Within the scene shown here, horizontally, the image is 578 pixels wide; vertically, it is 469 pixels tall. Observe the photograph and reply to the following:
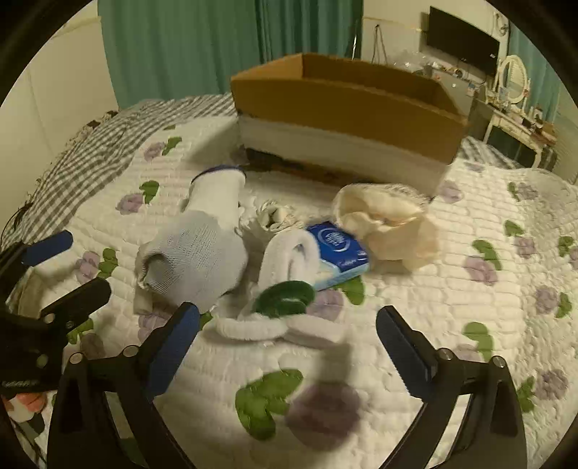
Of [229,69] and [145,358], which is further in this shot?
[229,69]

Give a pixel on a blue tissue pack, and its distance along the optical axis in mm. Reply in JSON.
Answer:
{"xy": [338, 249], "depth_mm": 153}

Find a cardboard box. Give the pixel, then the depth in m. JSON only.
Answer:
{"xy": [347, 108], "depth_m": 0.146}

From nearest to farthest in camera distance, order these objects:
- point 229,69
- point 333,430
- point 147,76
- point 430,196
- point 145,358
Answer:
point 145,358
point 333,430
point 430,196
point 147,76
point 229,69

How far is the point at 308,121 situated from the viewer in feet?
0.554

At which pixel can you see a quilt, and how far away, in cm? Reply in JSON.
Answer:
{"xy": [452, 289], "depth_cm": 14.6}

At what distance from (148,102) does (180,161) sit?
0.519m

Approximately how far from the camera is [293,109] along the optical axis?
164 mm

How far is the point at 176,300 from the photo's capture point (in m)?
0.123

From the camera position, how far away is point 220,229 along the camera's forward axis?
13.9 centimetres

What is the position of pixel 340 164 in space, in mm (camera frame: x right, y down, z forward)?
(48, -72, 193)

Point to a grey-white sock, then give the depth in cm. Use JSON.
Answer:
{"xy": [202, 253], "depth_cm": 12.3}

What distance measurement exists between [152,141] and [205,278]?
0.991 ft

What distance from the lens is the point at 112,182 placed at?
0.249 meters

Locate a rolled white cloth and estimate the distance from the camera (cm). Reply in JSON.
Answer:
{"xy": [289, 256], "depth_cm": 13.0}

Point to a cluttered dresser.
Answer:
(517, 119)

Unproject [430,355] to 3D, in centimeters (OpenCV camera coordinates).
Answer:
(5.3, 4.2, 6.2)

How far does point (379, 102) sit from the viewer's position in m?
0.130

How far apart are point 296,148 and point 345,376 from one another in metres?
0.191

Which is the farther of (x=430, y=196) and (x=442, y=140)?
(x=430, y=196)

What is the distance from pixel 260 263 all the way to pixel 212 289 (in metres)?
0.044

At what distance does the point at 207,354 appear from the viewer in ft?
0.401

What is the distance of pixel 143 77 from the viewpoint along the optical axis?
635mm
